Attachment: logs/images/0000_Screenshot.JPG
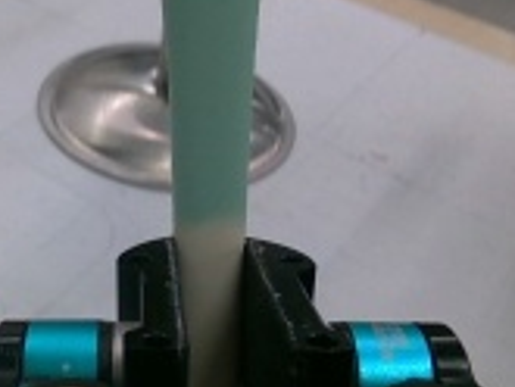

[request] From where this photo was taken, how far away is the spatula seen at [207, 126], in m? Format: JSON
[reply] {"answer_m": 0.089}
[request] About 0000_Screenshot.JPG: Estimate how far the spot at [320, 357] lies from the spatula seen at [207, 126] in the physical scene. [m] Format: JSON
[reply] {"answer_m": 0.034}
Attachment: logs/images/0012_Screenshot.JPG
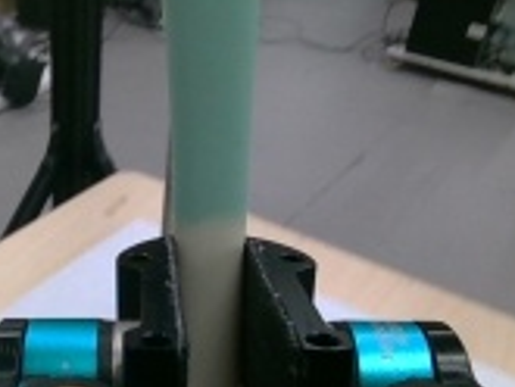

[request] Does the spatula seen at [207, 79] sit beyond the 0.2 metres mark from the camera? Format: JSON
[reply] {"answer": false}
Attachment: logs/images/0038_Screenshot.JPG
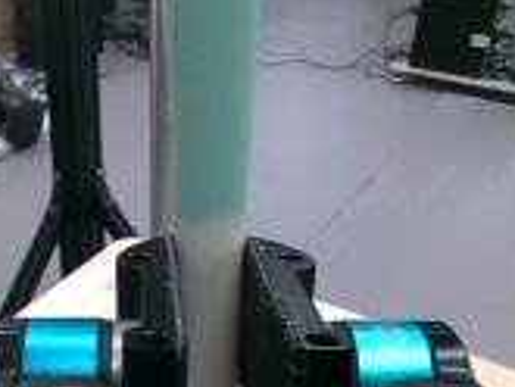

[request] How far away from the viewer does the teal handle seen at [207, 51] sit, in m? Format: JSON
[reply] {"answer_m": 0.088}
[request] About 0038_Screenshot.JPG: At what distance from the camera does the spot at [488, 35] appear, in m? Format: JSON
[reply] {"answer_m": 3.048}
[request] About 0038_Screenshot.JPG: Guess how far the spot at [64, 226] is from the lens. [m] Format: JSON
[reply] {"answer_m": 1.424}
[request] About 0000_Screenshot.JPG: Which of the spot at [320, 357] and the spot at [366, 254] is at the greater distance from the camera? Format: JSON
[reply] {"answer": "spot at [366, 254]"}
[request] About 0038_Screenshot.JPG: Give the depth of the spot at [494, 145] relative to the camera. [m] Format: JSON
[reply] {"answer_m": 2.676}
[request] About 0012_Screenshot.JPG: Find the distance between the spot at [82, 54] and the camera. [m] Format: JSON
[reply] {"answer_m": 1.368}
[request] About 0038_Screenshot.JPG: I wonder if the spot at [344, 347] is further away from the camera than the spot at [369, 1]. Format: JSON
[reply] {"answer": false}
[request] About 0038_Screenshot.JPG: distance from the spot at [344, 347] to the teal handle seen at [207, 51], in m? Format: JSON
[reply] {"answer_m": 0.040}
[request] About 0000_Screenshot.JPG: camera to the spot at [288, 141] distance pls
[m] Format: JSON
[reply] {"answer_m": 0.401}
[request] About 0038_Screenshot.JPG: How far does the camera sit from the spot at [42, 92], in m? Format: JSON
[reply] {"answer_m": 2.447}
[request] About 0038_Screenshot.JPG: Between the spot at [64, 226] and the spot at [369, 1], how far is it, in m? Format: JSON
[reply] {"answer_m": 3.749}
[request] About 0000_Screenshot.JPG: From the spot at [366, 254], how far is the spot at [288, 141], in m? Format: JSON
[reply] {"answer_m": 0.090}
